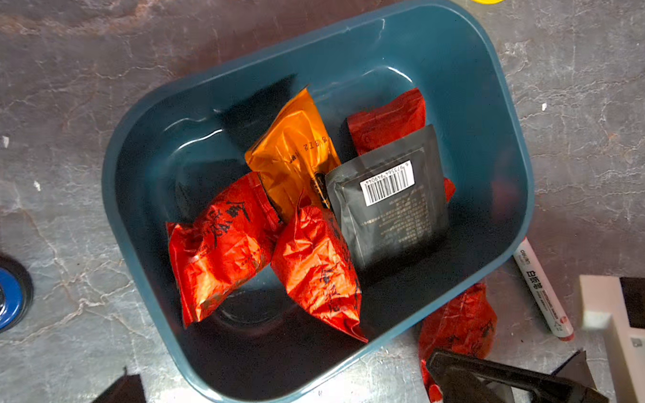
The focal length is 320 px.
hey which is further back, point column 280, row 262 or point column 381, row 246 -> That's point column 381, row 246.
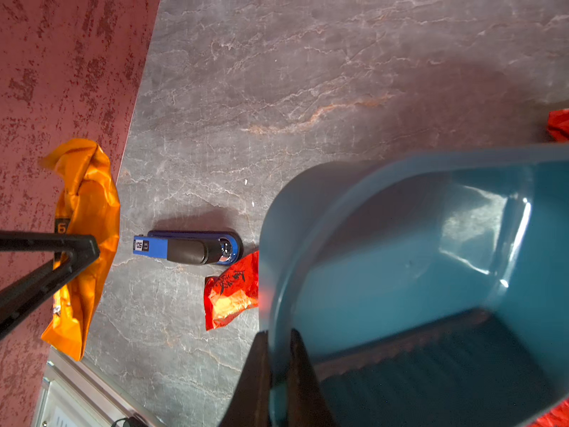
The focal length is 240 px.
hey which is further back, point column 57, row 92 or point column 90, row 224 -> That's point column 57, row 92.
